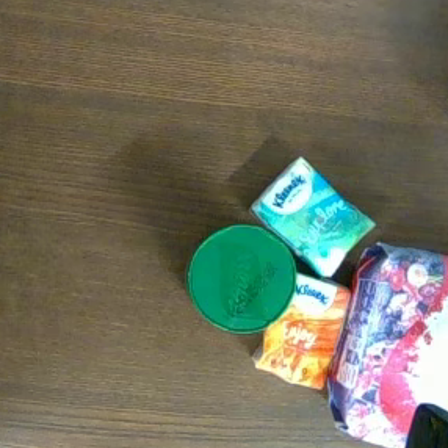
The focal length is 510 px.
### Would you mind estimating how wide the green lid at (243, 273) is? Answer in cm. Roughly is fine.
6 cm

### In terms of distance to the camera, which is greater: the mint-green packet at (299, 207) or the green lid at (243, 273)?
The mint-green packet

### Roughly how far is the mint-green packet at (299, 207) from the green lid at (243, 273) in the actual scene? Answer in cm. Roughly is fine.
8 cm

